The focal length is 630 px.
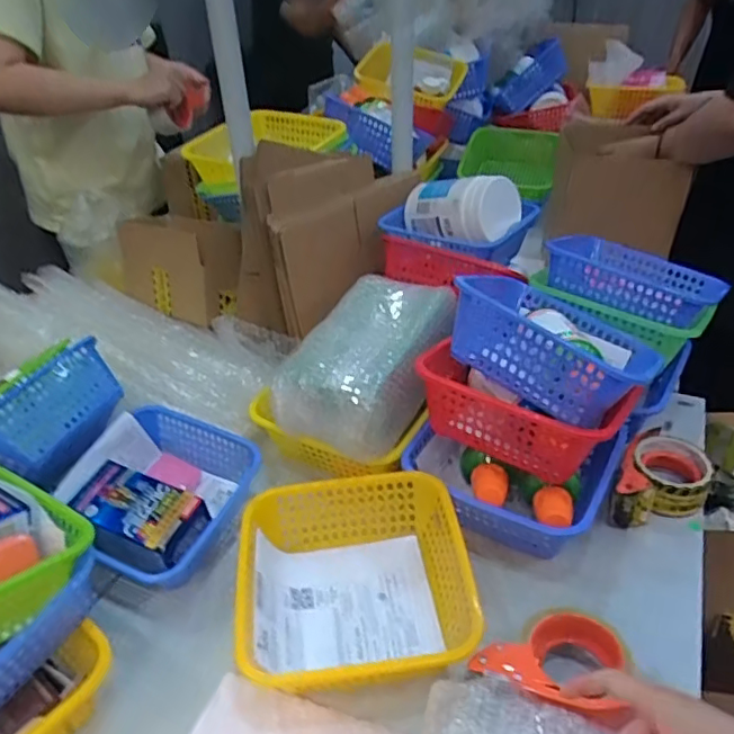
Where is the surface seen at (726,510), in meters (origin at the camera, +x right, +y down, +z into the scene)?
(0.584, 0.233, 1.028)

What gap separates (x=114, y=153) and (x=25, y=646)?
3.863ft

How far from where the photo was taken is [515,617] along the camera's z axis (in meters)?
0.68

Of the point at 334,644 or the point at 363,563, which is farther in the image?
the point at 363,563

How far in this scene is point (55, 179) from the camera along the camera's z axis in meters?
1.41

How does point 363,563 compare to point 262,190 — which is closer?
point 363,563

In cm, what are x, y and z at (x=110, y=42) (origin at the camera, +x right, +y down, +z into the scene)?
(-58.4, -74.1, 144.5)

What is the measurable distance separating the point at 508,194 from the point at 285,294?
37.3cm

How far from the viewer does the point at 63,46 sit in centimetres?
130.7

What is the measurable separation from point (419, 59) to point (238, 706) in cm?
152.5

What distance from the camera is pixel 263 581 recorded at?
0.66 m

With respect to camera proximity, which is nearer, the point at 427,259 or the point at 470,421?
the point at 470,421

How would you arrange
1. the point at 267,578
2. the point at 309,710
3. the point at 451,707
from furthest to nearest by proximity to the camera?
the point at 267,578
the point at 309,710
the point at 451,707

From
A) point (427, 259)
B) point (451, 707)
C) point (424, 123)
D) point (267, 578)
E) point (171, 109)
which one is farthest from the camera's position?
point (424, 123)

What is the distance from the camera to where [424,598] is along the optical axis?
66.9 cm

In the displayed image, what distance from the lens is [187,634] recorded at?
65.6 cm

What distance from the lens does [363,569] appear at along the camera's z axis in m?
0.71

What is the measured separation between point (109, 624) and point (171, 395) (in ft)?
0.98

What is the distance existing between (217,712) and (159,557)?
6.53 inches

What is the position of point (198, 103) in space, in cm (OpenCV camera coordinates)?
(-37.2, -58.4, 140.0)

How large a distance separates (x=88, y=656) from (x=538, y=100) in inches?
65.08

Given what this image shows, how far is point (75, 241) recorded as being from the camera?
1175mm

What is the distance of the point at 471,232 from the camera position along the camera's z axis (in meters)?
0.93
